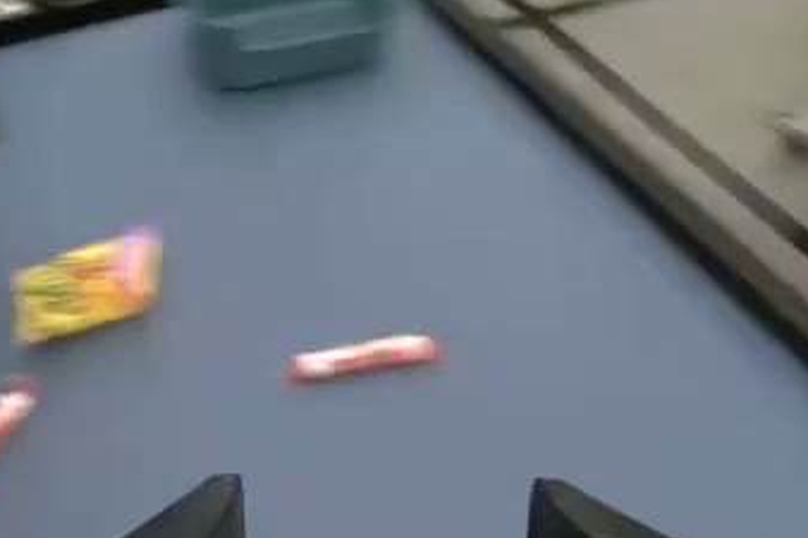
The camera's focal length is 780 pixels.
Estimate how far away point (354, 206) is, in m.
0.474
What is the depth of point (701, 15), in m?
2.254
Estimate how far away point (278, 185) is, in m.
0.485
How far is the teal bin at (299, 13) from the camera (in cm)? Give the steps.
Physical size ≈ 14.4 cm
Opposite edges: (190, 13), (386, 13)
Size in pixels = 386 - 190 = 196 px
Depth = focal length × physical size / size in pixels = 780 × 14.4 / 196 = 57.3 cm
